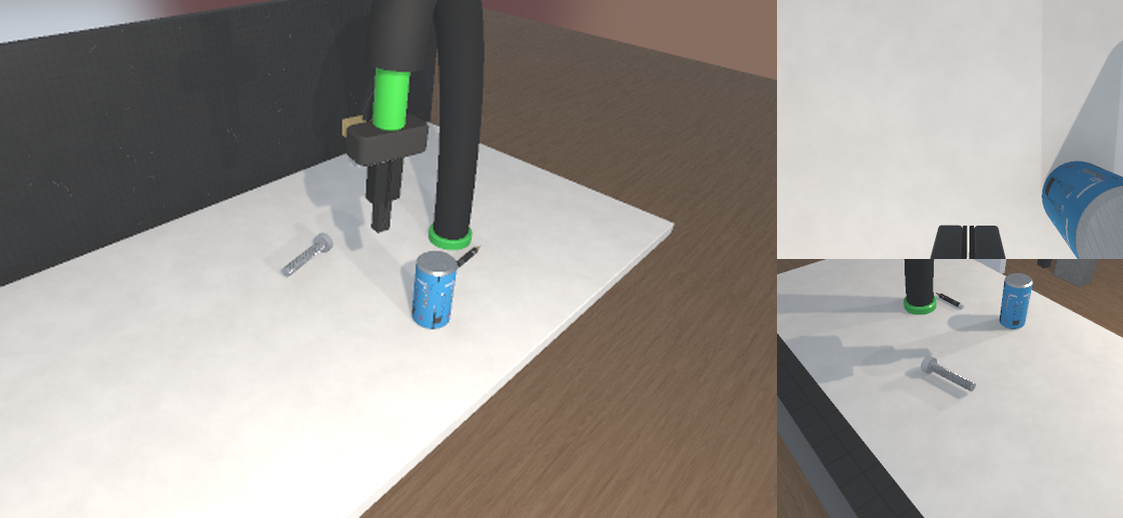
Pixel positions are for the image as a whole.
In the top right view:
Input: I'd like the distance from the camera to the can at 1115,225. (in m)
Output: 0.199 meters
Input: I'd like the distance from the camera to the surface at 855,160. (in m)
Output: 0.337 meters
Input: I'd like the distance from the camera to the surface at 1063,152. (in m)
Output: 0.319 meters
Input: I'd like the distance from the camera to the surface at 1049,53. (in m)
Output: 0.317 meters
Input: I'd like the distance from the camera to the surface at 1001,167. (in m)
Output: 0.325 meters
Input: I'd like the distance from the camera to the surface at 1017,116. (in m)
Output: 0.322 meters
